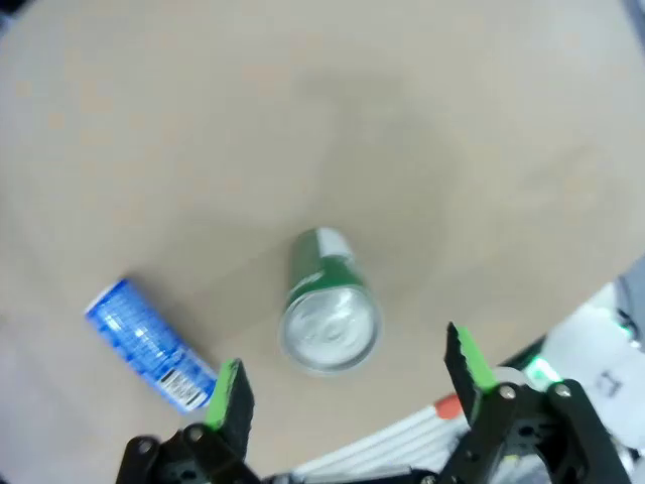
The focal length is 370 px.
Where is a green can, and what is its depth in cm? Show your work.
Position in the image: (328, 313)
Edge pixels: (287, 295), (375, 303)
Apparent size = √((375 - 287)² + (303 - 295)²) = 88 px
Actual size ≈ 4.5 cm
Depth = focal length × actual size / apparent size = 370 × 4.5 / 88 = 18.9 cm
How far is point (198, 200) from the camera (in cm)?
28.9
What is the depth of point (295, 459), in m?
0.372
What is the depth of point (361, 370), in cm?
34.4
